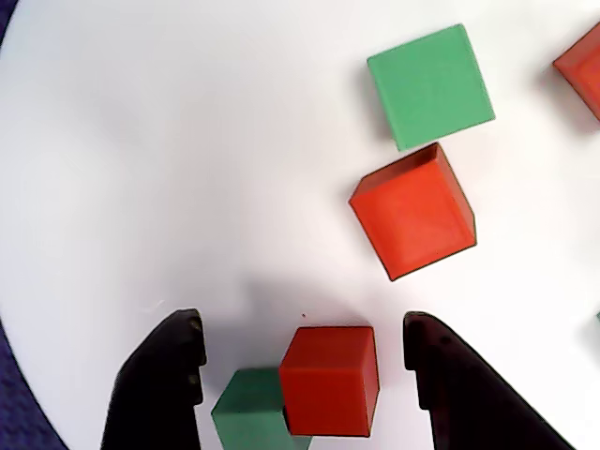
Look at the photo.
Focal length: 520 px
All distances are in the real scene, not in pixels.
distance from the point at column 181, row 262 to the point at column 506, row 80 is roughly 4 in
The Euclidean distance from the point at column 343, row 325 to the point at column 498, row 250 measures 2 in.
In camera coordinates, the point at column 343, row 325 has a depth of 5 in.
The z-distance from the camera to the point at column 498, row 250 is 5 in.
